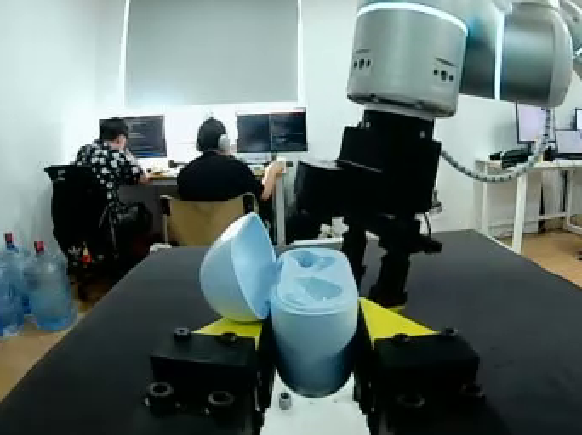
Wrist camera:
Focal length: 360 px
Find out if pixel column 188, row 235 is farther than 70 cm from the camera yes
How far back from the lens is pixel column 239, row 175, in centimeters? 177.2 cm
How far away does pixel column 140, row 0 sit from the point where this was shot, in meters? 2.504 m
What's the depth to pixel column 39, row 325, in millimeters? 1571 mm
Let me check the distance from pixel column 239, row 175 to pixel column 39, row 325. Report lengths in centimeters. 142.7 cm
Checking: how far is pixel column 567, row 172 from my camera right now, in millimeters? 2633 mm
